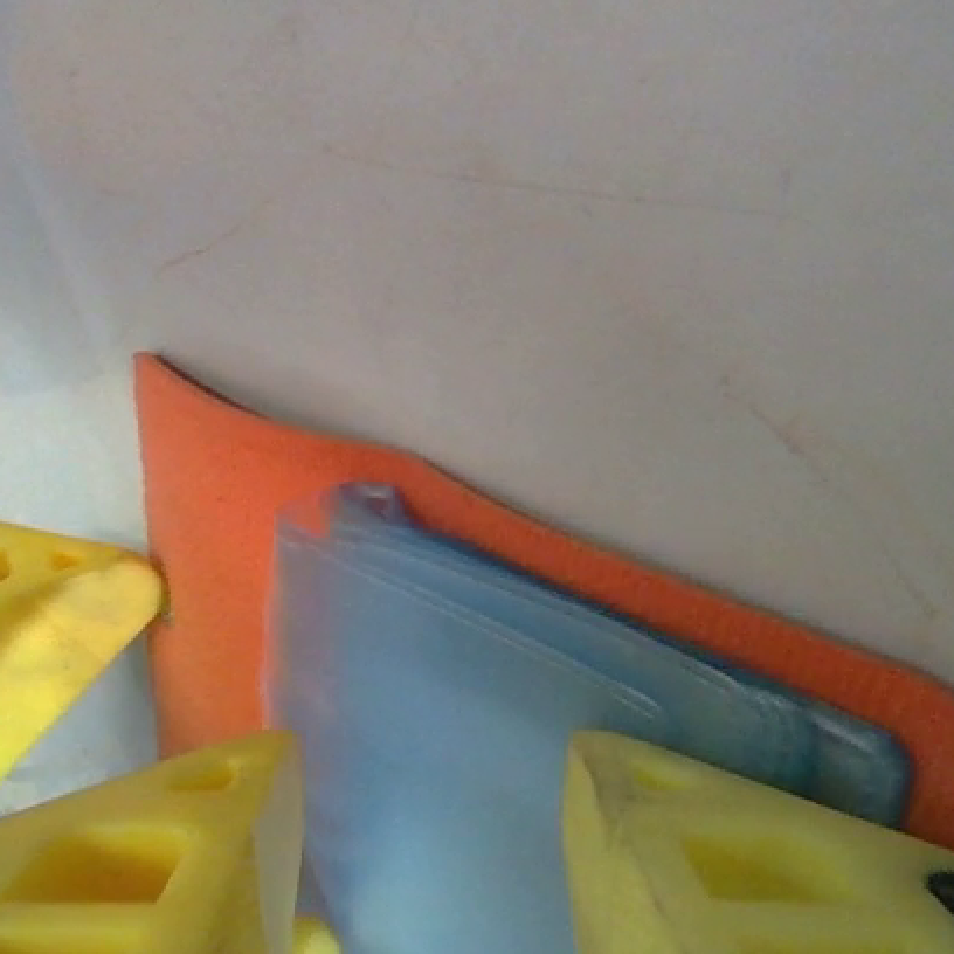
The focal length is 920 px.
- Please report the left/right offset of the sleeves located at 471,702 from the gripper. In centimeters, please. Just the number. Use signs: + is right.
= +0.5
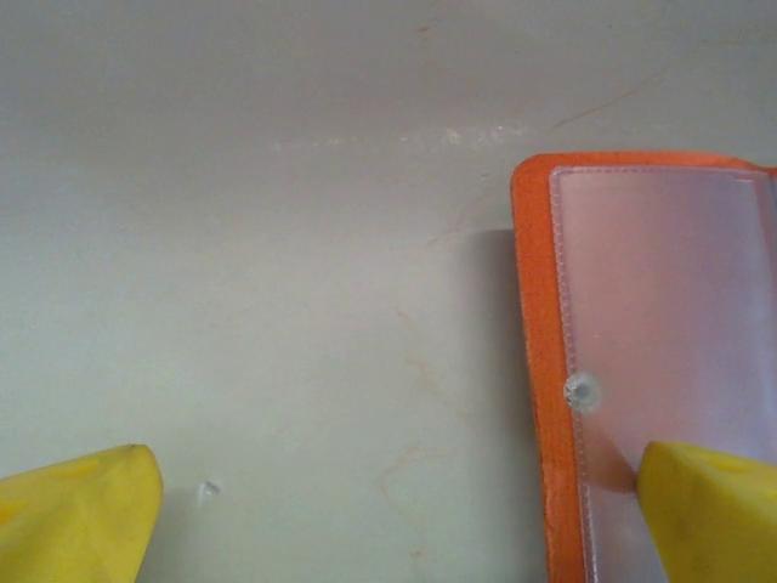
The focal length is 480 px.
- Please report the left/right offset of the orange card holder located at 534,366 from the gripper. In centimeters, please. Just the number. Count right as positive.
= +2.8
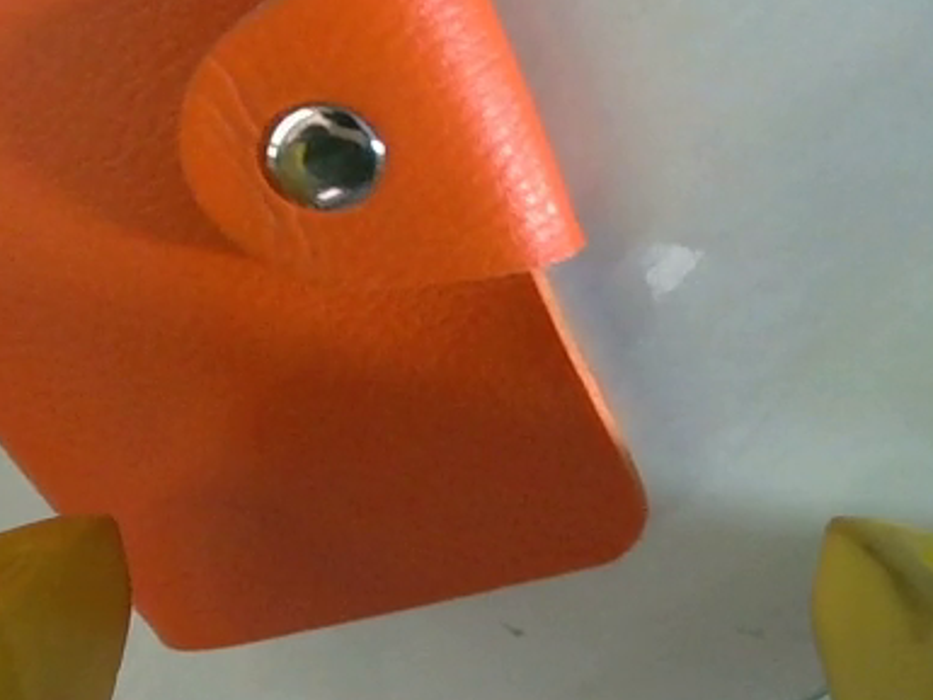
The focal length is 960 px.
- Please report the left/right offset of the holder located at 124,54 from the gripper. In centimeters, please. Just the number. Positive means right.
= -3.1
